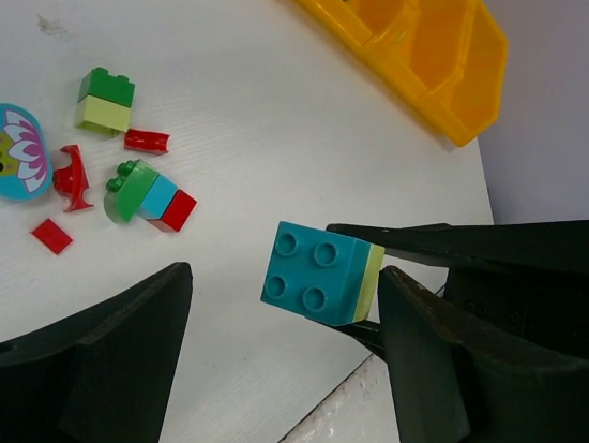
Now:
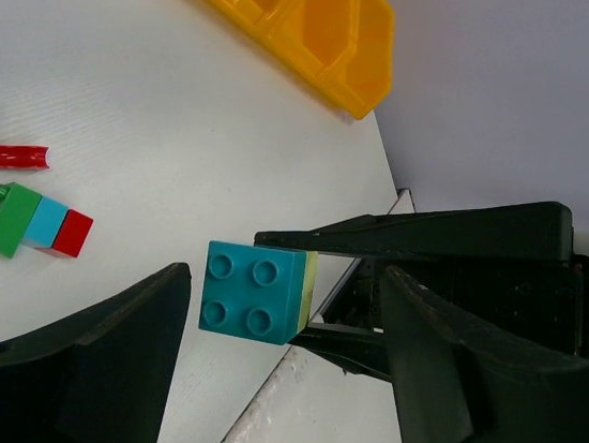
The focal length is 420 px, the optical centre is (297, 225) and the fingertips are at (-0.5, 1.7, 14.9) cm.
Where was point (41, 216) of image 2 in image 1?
[155, 191]
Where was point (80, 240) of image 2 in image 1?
[183, 218]
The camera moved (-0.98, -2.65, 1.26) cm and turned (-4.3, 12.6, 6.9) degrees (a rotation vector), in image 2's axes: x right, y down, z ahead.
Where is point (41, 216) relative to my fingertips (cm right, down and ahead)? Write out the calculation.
Match in image 1: (155, 191)
Lens distortion: small
With the camera's turn undone = (155, 191) rotated by (4.3, -12.6, -6.9) degrees = (35, 179)
Shift in y = 179 - 216 = -37 px
Pixels from centre = 179 - 225 = -46 px
Depth = (focal length * move down - pixels from centre * move ahead) / shift = (420 * (-2.65) - (-46) * 1.26) / (-37) = (-1113 - (-57.96)) / (-37) = -1055.04 / (-37) = 28.5 cm
Right of the camera ~ -17.7 cm
Down from the camera ~ -0.6 cm
Offset = (right, down, depth) - fingertips = (-17.7, -0.6, 28.5) - (-0.5, 1.7, 14.9) = (-17.2, -2.3, 13.6) cm
If I closed now, would that point be between the fingertips? no
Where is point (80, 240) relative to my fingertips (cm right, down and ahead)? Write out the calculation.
Match in image 1: (183, 218)
Lens distortion: small
With the camera's turn undone = (183, 218) rotated by (4.3, -12.6, -6.9) degrees = (73, 205)
Shift in y = 205 - 240 = -35 px
Pixels from centre = 205 - 225 = -20 px
Depth = (focal length * move down - pixels from centre * move ahead) / shift = (420 * (-2.65) - (-20) * 1.26) / (-35) = (-1113 - (-25.2)) / (-35) = -1087.8 / (-35) = 31.1 cm
Right of the camera ~ -16.2 cm
Down from the camera ~ 1.2 cm
Offset = (right, down, depth) - fingertips = (-16.2, 1.2, 31.1) - (-0.5, 1.7, 14.9) = (-15.7, -0.5, 16.2) cm
If I closed now, would that point be between the fingertips? no
